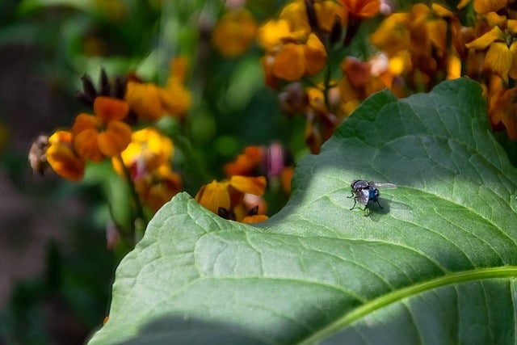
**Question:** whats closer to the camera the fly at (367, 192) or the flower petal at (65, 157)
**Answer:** The fly

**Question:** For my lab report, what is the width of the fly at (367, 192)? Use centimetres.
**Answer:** Around 0.9 centimetres

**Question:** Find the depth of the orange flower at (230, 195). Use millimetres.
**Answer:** Around 340 millimetres

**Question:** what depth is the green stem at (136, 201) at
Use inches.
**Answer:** Around 14.7 inches

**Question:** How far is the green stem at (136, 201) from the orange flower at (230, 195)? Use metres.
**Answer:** Around 0.046 metres

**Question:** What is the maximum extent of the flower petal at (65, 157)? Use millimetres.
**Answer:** Around 16 millimetres

